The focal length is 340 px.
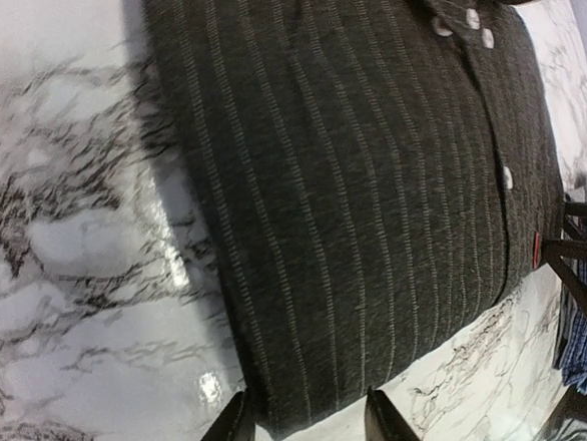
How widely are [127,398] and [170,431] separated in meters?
0.023

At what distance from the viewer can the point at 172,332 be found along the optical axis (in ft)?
0.362

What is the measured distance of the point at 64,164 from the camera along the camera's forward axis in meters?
0.092

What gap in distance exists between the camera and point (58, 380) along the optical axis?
0.294 ft

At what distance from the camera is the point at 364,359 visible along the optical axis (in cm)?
11.5

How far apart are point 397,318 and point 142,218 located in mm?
98

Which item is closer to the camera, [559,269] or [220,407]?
[220,407]

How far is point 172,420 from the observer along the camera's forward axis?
0.109m

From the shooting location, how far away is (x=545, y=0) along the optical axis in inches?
11.95

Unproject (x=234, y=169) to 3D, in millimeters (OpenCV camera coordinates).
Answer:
(-17, -15, 96)

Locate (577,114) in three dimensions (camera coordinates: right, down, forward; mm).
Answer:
(386, -150, 334)

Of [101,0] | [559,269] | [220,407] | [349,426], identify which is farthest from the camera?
[559,269]

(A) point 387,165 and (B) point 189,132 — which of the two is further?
(A) point 387,165

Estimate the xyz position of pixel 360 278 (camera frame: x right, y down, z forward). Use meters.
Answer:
(0.022, 0.019, 0.111)

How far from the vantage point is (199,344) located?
115 mm

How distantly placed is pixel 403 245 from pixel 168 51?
0.334 feet

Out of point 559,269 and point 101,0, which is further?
point 559,269

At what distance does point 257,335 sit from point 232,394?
0.048 m

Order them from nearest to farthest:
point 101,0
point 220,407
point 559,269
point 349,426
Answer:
point 101,0 < point 220,407 < point 349,426 < point 559,269

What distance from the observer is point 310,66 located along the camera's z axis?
103 mm

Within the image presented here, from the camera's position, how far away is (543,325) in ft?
0.888

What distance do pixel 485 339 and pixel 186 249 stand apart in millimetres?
215

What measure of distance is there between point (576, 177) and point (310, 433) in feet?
1.378
